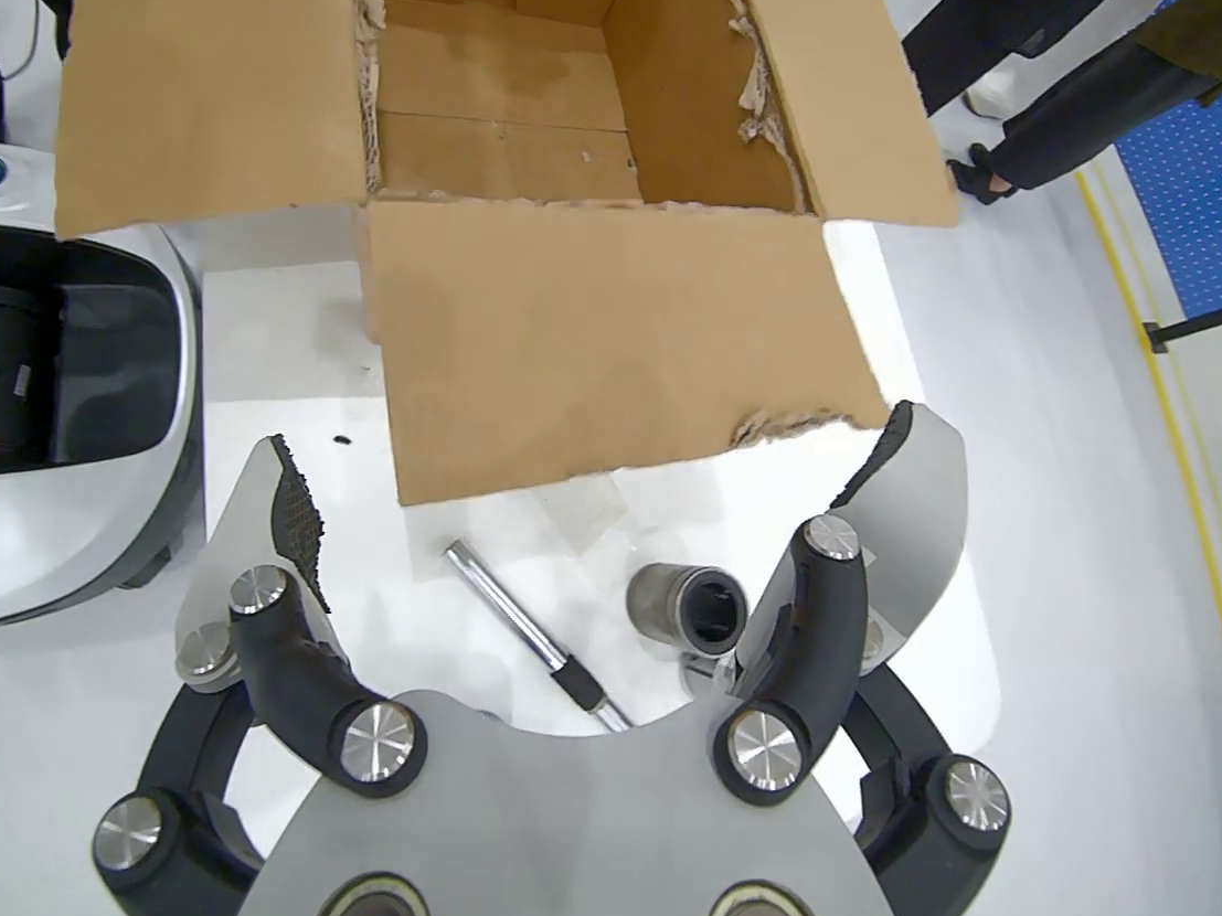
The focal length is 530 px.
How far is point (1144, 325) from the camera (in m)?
2.02
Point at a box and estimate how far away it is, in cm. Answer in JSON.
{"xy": [601, 72], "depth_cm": 47.2}
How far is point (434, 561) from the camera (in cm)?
32.7
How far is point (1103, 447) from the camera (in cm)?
171.8
